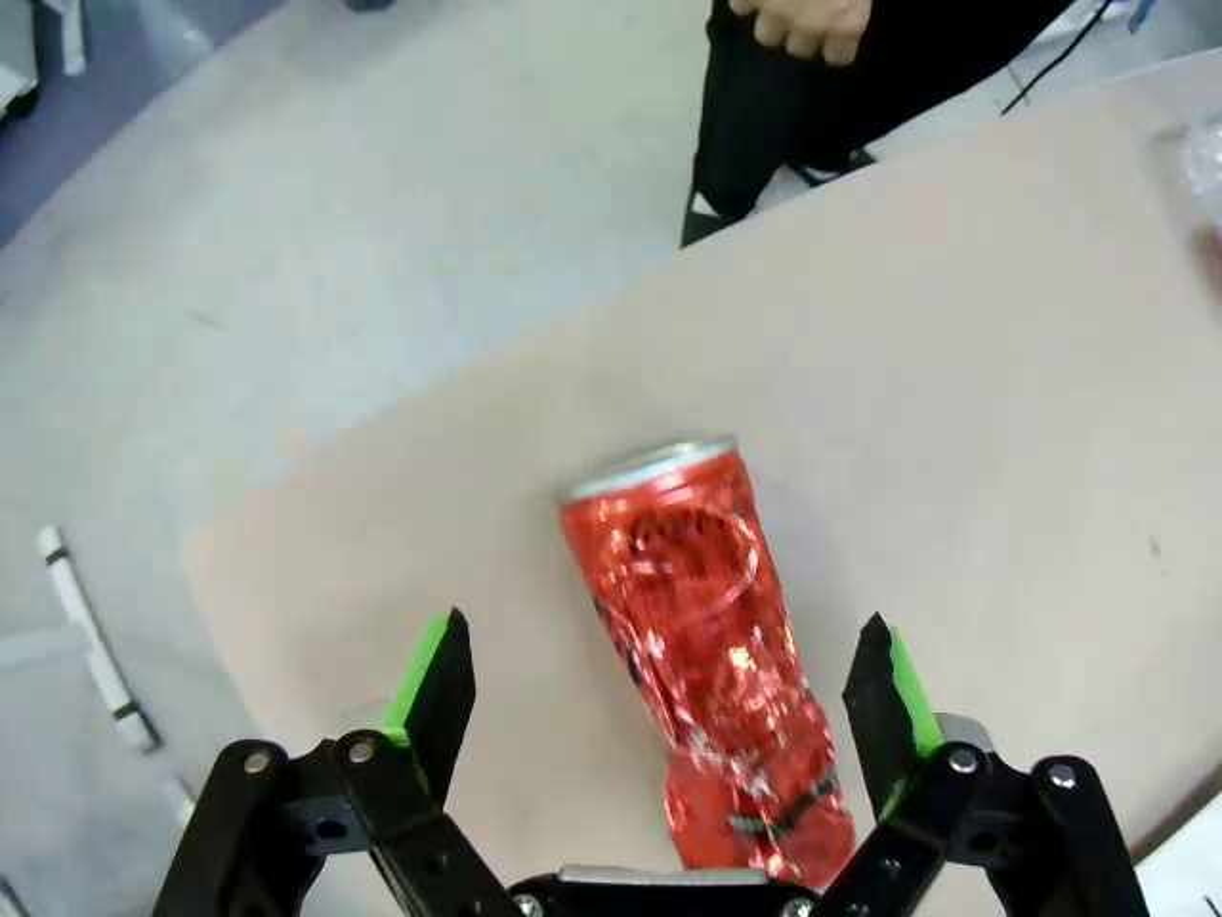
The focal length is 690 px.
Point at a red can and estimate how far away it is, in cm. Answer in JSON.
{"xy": [663, 533], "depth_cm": 16.0}
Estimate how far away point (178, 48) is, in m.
1.084
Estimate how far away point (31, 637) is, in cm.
100.3
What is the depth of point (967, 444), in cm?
20.6
